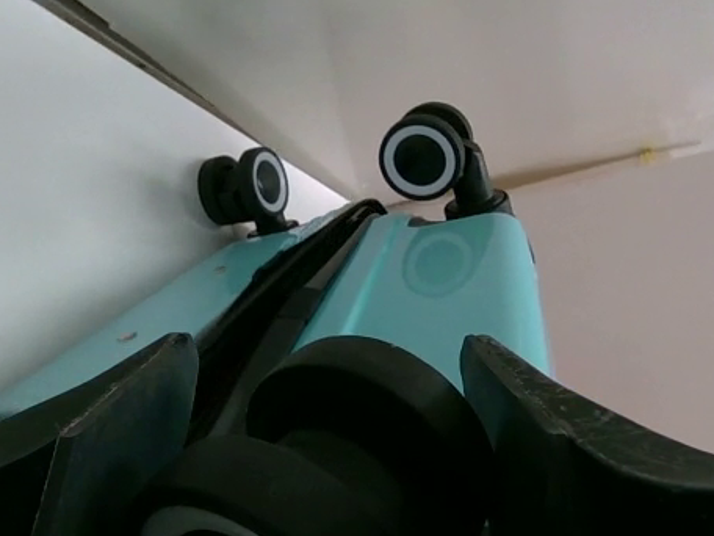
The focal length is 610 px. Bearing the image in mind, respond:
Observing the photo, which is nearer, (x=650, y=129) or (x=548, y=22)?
(x=548, y=22)

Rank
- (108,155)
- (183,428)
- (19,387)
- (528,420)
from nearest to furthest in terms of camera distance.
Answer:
(528,420)
(183,428)
(19,387)
(108,155)

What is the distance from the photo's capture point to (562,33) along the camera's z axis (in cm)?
48.3

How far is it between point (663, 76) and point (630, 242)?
0.796 feet

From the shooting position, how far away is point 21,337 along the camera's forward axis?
0.300m

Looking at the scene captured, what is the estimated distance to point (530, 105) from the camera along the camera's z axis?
60.8 cm

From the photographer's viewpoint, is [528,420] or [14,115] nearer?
[528,420]

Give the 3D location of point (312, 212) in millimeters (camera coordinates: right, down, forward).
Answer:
(-49, -61, 671)

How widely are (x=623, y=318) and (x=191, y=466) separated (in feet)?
2.462

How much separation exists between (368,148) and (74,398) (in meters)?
0.577

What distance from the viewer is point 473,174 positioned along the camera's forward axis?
39.3 cm

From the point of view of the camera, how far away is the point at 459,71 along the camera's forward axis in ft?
1.714

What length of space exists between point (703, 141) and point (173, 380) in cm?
81.2

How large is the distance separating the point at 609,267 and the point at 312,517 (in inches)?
29.76

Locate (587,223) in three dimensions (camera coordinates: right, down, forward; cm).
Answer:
(29.5, -5.7, 78.6)

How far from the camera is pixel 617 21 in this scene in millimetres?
472

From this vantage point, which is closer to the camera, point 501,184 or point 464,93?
point 464,93

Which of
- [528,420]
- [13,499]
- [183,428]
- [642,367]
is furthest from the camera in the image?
[642,367]

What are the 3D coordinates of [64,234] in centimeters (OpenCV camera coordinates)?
(-16.2, -1.9, 33.6)

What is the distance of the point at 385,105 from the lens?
0.567 metres

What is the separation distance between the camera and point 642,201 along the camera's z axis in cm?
76.3

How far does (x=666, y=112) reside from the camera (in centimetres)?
66.4

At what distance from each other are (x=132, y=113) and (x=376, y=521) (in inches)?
14.80
